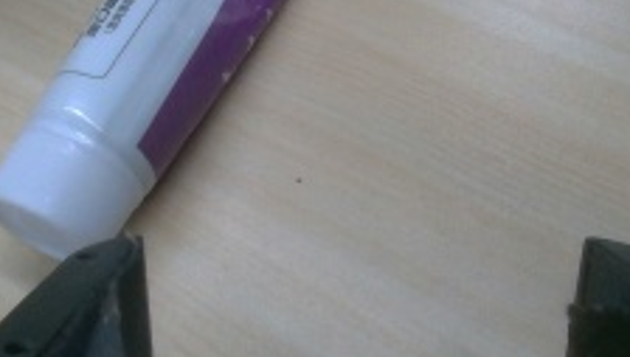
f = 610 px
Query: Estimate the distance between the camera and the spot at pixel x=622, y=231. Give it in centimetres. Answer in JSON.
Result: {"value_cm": 14.4}
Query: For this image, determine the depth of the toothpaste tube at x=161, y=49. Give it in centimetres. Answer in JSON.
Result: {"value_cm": 13.8}
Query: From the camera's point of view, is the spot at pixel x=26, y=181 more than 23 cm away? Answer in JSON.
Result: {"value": false}
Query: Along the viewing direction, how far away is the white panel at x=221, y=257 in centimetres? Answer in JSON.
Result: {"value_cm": null}
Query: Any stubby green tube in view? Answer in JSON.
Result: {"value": false}
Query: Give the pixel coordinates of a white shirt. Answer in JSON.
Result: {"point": null}
